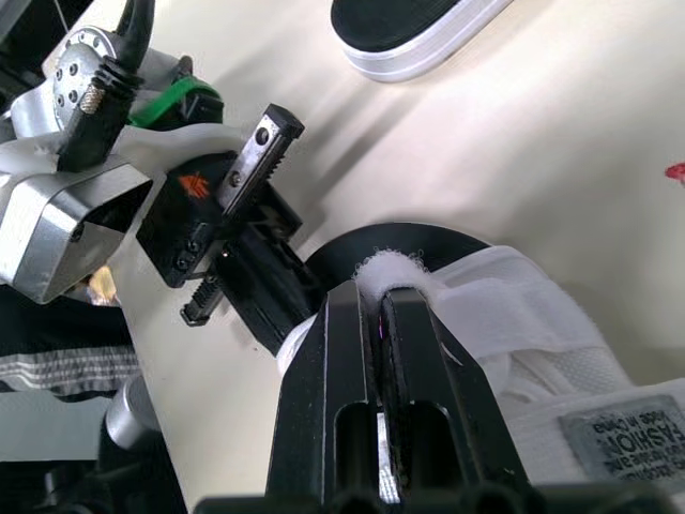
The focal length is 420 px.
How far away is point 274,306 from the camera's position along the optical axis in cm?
16.8

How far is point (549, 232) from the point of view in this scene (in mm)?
162

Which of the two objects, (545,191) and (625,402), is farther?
(545,191)

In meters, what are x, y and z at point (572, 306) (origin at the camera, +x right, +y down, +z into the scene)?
(0.068, 0.014, 0.123)

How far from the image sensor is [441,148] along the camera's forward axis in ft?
0.647

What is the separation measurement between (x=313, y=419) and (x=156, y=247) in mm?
127

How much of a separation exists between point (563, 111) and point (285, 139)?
0.117 meters

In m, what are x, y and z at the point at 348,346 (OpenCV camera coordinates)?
(0.001, 0.015, 0.071)

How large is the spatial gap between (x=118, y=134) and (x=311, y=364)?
0.100 meters

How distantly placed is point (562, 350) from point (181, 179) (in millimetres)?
137

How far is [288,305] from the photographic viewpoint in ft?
0.550

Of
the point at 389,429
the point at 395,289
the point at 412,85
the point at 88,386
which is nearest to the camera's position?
the point at 389,429

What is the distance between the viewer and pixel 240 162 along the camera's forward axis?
0.507 ft

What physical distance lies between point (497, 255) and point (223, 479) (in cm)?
17.2

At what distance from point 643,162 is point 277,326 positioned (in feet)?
0.498

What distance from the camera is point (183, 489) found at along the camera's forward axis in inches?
8.64

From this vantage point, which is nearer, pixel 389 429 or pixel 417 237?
pixel 389 429

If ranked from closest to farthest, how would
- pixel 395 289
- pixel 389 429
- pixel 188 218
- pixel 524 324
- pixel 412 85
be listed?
pixel 389 429 < pixel 395 289 < pixel 524 324 < pixel 188 218 < pixel 412 85

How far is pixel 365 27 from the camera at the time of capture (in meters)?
0.212

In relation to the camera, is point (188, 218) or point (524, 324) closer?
point (524, 324)

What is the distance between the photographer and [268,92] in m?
0.273

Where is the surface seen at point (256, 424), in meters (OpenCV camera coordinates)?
(-0.042, 0.082, 0.208)

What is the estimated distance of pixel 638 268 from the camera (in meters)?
0.144
